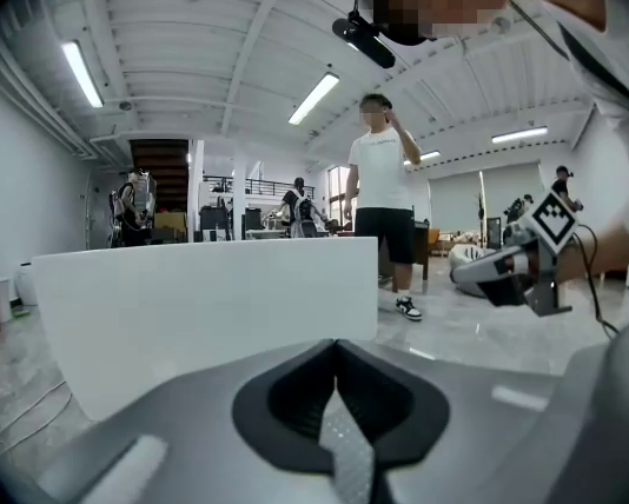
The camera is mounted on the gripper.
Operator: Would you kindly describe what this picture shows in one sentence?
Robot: A wide-angle view of a bright, white-walled indoor workspace, with a large white object in front, a man in a white T-shirt and black shorts standing behind it, and other people and equipment around the room.
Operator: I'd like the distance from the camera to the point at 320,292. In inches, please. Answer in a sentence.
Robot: It's roughly 26.5 inches from the lens.
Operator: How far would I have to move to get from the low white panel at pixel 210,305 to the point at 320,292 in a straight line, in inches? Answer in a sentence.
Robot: I'd say 15.1 inches.
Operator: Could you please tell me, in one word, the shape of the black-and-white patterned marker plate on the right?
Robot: Square
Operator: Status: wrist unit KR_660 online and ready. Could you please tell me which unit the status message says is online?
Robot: KR_660
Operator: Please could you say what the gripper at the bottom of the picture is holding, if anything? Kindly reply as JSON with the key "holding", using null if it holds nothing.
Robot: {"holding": null}
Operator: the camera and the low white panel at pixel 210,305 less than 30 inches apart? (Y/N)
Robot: Y
